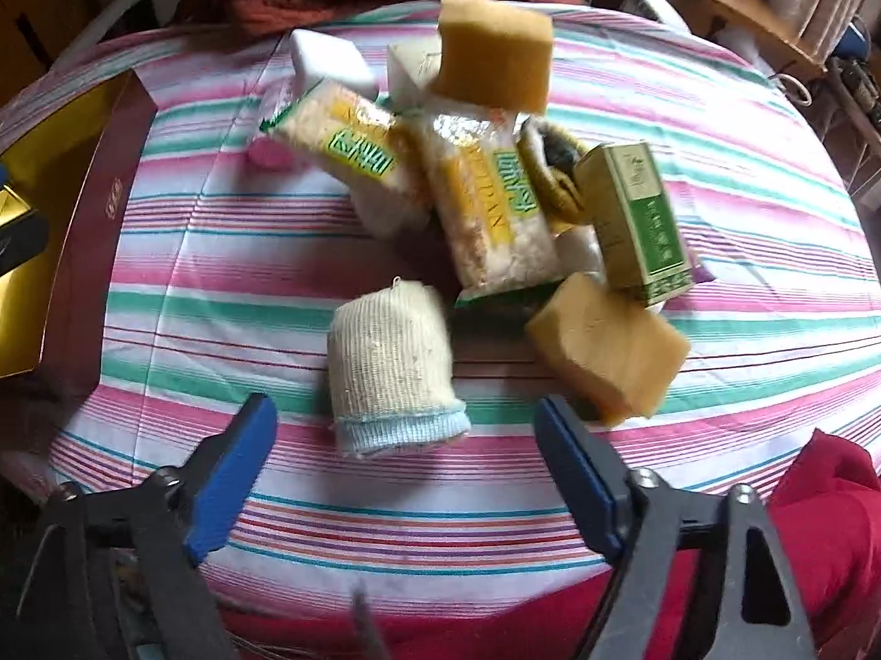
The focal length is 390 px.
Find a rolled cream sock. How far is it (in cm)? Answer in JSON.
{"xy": [390, 369], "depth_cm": 15.1}
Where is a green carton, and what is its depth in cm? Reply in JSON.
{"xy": [636, 222], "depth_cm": 13.9}
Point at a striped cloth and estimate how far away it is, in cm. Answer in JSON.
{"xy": [236, 328], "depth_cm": 20.4}
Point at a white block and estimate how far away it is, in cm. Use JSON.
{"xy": [327, 58], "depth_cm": 24.5}
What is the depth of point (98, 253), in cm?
20.4
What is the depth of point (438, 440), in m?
0.149
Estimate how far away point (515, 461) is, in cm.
17.3
